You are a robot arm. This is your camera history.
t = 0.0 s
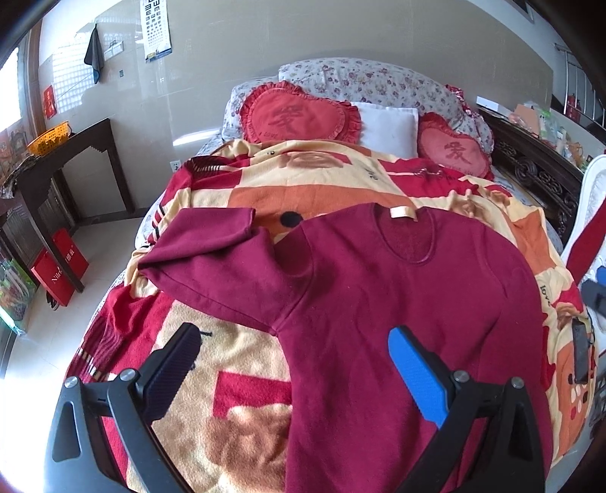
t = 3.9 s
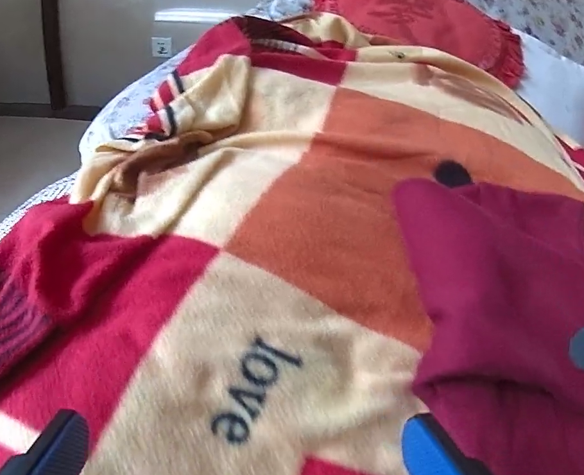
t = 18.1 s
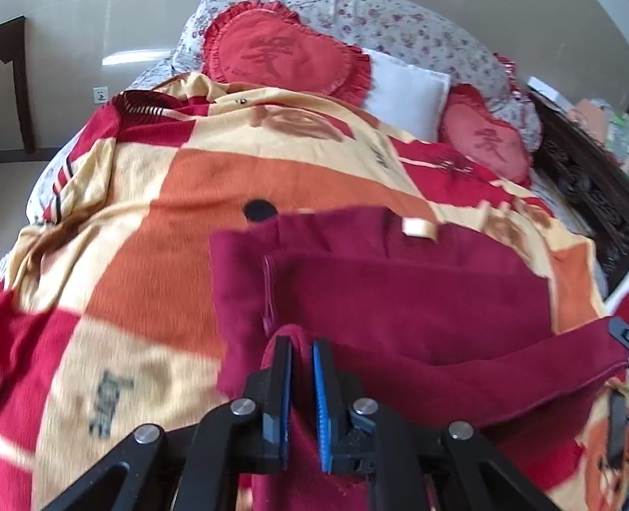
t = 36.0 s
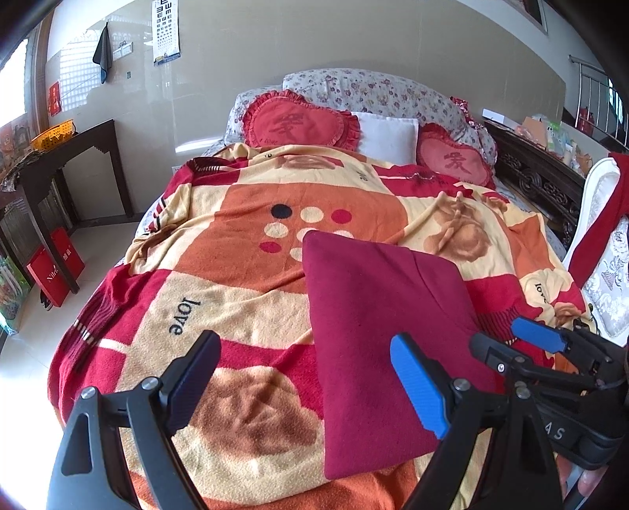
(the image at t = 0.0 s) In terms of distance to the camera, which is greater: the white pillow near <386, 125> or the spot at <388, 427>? Between the white pillow near <386, 125> and the spot at <388, 427>, the one lying at greater depth is the white pillow near <386, 125>.
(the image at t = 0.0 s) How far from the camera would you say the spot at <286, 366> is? The camera's distance to the spot at <286, 366> comes out to 23.0 centimetres.
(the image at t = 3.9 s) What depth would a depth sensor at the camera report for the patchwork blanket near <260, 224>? As far as I can tell, the patchwork blanket near <260, 224> is 22.4 centimetres from the camera.
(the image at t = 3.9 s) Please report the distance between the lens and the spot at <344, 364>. The depth of the spot at <344, 364> is 18.6 centimetres.
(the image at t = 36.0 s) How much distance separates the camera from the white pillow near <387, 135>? The image puts the white pillow near <387, 135> at a depth of 77.9 centimetres.
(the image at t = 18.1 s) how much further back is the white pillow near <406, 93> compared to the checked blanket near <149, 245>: From the viewpoint, the white pillow near <406, 93> is farther than the checked blanket near <149, 245> by approximately 47.9 centimetres.
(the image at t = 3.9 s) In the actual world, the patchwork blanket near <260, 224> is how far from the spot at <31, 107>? The distance separating the patchwork blanket near <260, 224> and the spot at <31, 107> is roughly 180.7 centimetres.
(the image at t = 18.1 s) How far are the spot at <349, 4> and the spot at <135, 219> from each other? Measured point to point, the spot at <349, 4> and the spot at <135, 219> are 87.0 centimetres apart.
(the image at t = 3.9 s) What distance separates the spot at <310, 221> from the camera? Seen from the camera, the spot at <310, 221> lies at a depth of 23.5 centimetres.
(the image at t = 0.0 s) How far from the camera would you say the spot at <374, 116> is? The spot at <374, 116> is at a depth of 71.2 centimetres.
